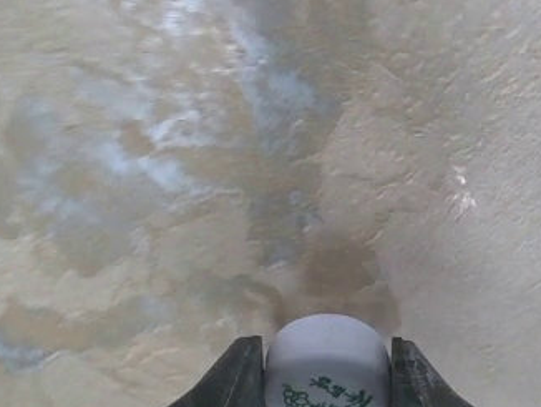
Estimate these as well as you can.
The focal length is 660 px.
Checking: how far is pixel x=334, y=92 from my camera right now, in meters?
I'd say 0.134 meters.

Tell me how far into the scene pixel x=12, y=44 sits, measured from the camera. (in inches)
It's about 5.4 inches away.

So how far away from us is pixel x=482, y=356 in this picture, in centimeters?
Its depth is about 15.9 centimeters.

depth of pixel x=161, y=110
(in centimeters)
I'd say 14.0 centimeters.

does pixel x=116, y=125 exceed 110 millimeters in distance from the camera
Yes

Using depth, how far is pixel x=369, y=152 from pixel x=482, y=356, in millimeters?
roughly 63 millimeters

